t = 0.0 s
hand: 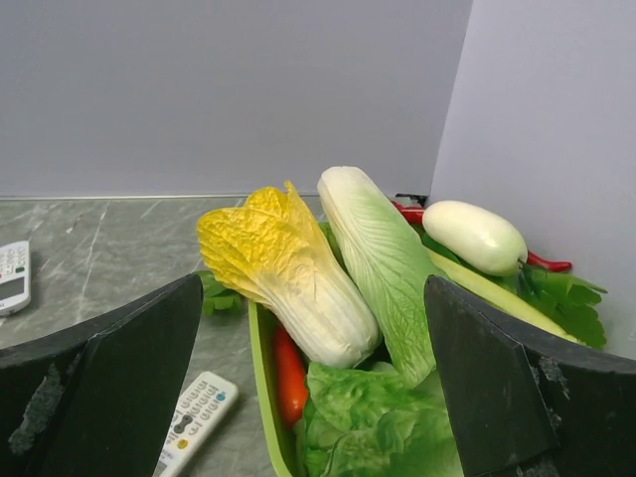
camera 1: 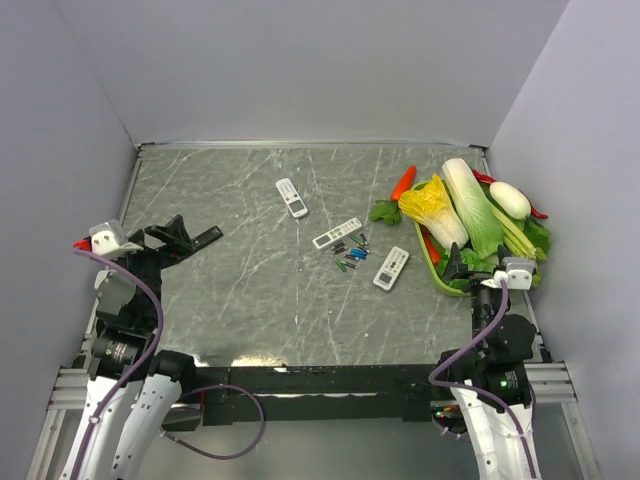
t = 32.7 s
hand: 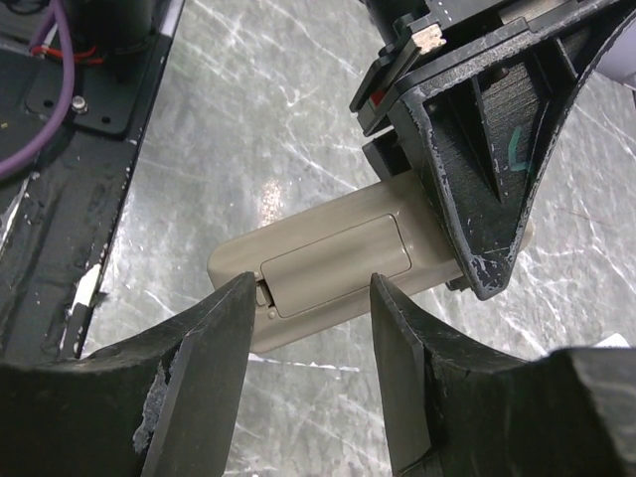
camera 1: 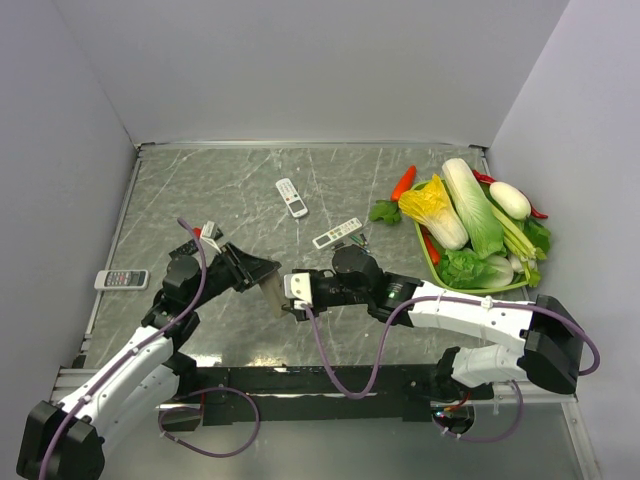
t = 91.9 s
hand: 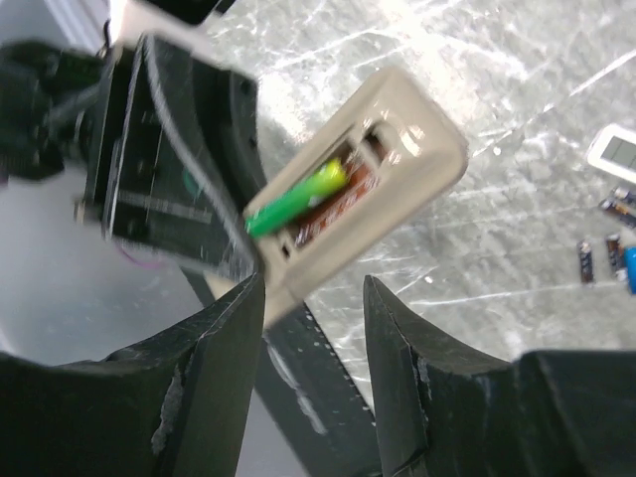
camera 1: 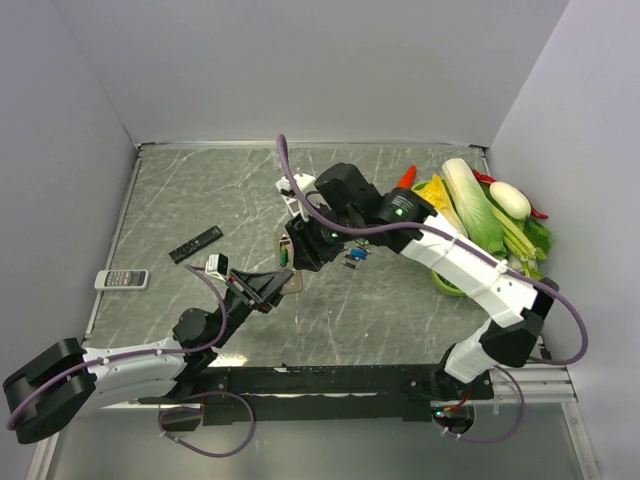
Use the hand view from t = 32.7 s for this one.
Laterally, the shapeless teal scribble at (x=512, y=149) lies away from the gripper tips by 7 cm to the right.
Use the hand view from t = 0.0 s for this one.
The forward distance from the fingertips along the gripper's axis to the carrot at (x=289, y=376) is 6 cm.
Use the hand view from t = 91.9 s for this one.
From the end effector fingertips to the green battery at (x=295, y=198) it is 3 cm.
